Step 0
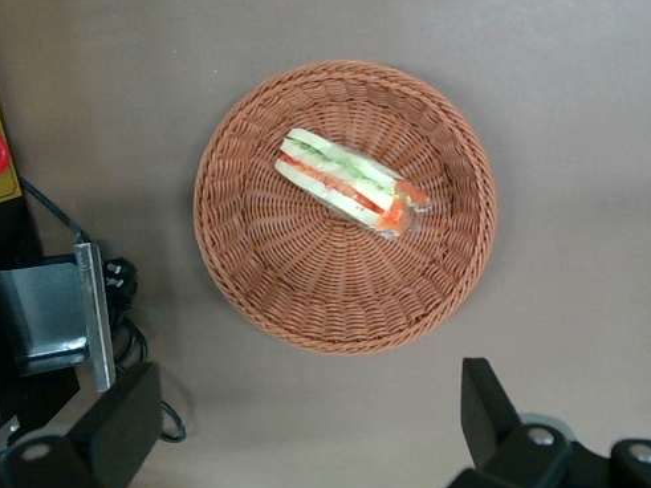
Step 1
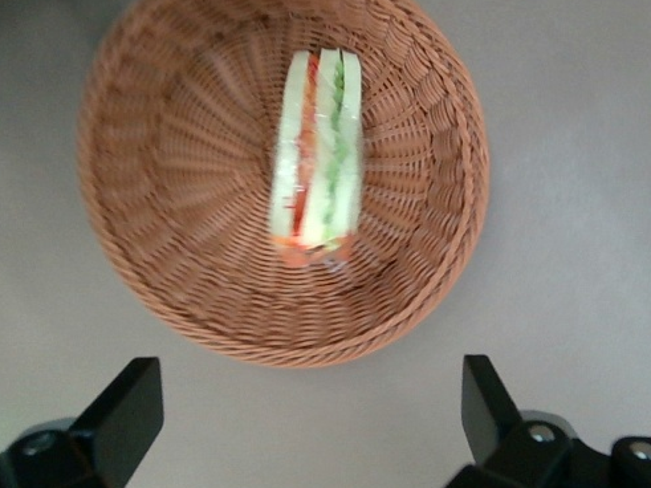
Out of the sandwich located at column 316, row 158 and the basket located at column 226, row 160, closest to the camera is the sandwich.
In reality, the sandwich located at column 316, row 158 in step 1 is 5.2 cm wide.
